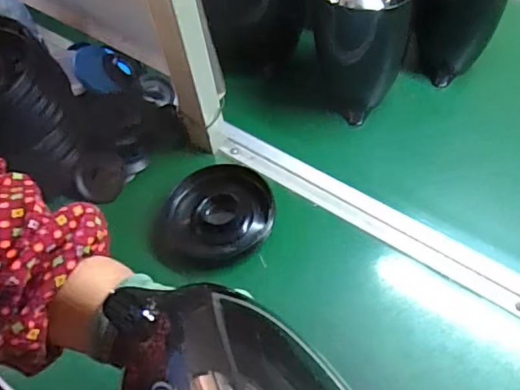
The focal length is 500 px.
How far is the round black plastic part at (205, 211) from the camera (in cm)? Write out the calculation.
Endpoints: (154, 220), (274, 220)
Real span ≈ 13.9 cm
Span in pixels = 274 − 154 = 120 px
Distance from the camera = focal length × real span ÷ span in pixels = 500 × 13.9 ÷ 120 = 57.9 cm
